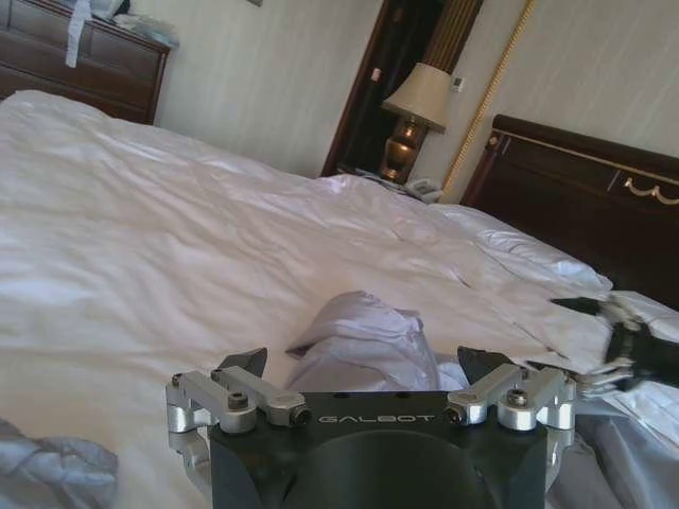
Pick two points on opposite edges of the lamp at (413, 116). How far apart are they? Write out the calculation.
Real span ≈ 57.6 cm
Edges: (385, 149), (449, 75)
Apparent span = √((449 - 385)² + (149 - 75)²) = 98 px
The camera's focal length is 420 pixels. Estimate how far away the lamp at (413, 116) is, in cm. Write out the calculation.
Depth = focal length × real span / apparent span = 420 × 57.6 / 98 = 246.9 cm
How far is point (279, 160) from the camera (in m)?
3.77
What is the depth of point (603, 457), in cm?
46.3
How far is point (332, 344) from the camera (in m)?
0.48
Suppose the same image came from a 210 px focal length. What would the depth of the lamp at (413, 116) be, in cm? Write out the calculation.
Depth = focal length × real span / apparent span = 210 × 57.6 / 98 = 123.4 cm
